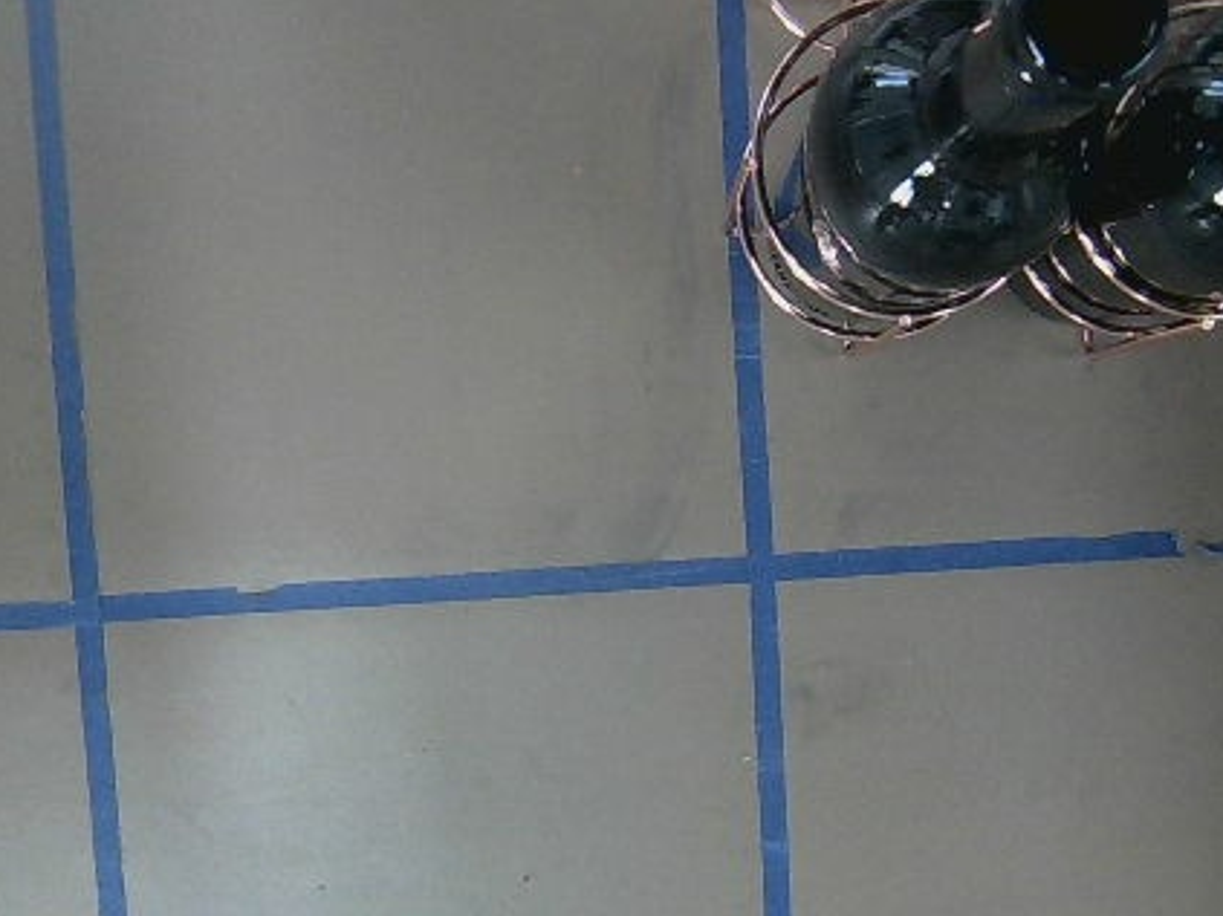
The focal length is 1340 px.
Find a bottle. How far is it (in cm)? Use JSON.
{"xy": [949, 111], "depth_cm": 28.7}
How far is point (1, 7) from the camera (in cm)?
46.6
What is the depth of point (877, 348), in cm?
48.3
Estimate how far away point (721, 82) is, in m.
0.47
